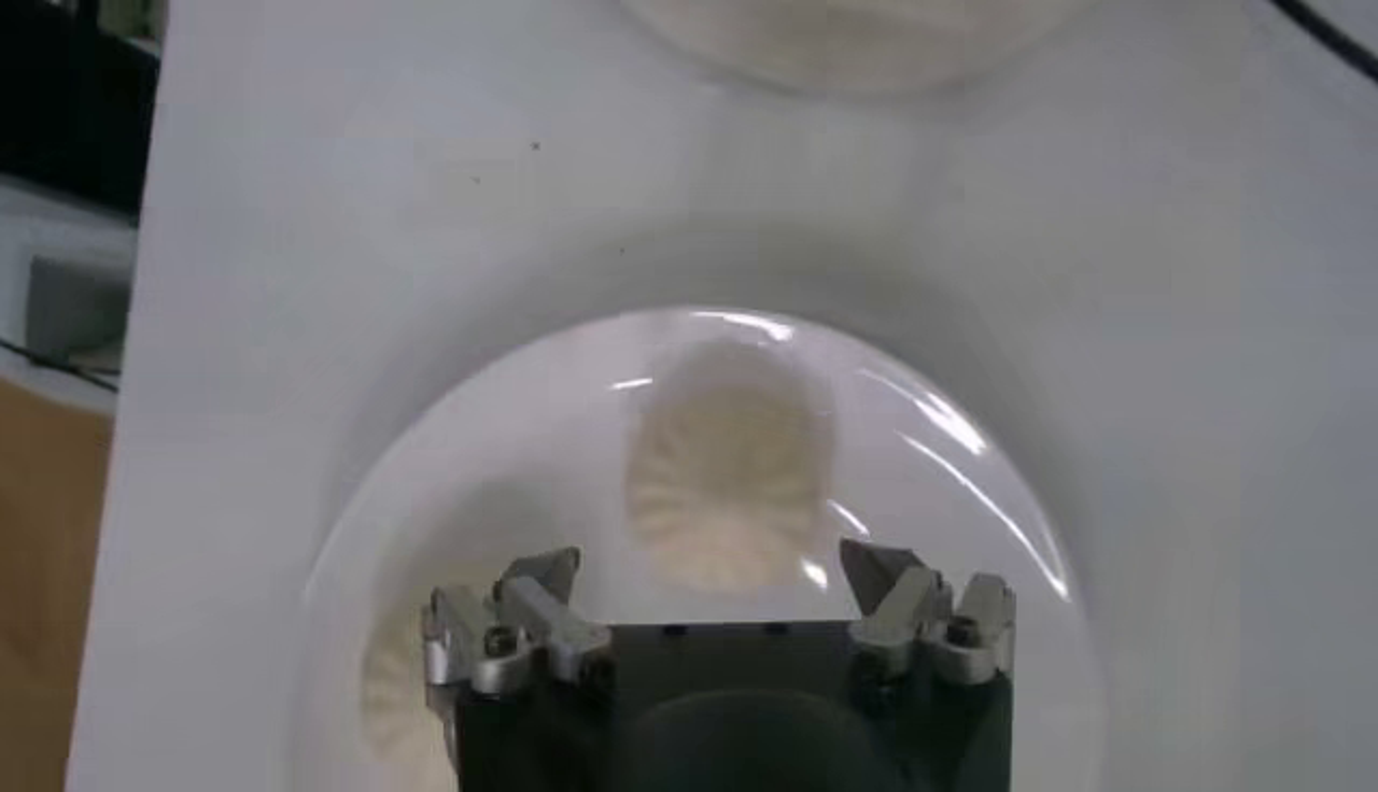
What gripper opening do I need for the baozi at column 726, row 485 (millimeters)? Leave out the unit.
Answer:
83
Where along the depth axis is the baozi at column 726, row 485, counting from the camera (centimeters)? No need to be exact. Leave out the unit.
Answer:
29
